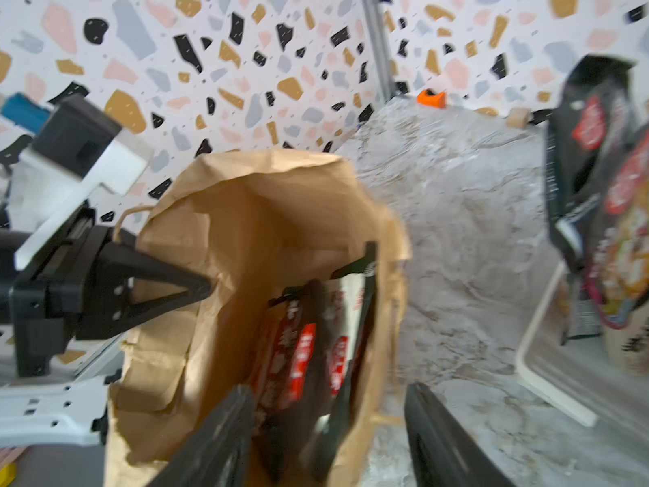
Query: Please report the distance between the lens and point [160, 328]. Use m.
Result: 0.219
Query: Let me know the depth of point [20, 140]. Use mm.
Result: 426
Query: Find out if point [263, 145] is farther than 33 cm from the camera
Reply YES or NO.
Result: YES
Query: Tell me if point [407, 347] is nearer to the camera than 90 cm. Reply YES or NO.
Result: YES
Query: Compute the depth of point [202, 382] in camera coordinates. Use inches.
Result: 8.8
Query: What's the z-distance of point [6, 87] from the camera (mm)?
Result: 394
